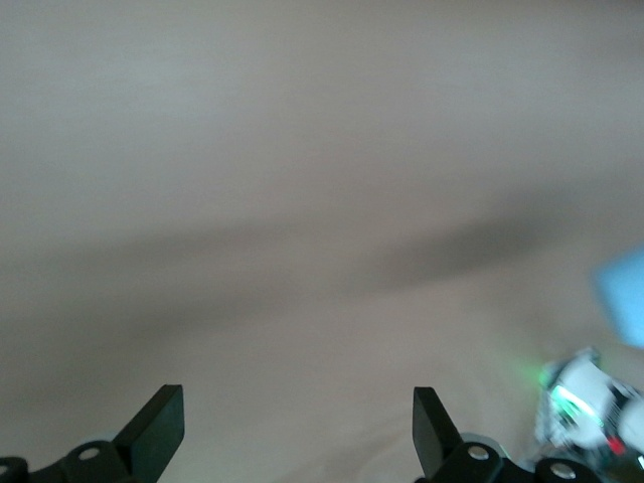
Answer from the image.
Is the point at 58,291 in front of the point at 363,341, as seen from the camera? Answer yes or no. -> Yes.
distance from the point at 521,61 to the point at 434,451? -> 75.2 centimeters.
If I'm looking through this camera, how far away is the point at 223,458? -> 63.3 centimeters.
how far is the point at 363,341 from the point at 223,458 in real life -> 29.9 centimeters.
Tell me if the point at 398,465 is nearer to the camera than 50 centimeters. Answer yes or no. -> No.
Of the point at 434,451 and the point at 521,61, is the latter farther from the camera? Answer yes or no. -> Yes.
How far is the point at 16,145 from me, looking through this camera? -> 43.8 centimeters.
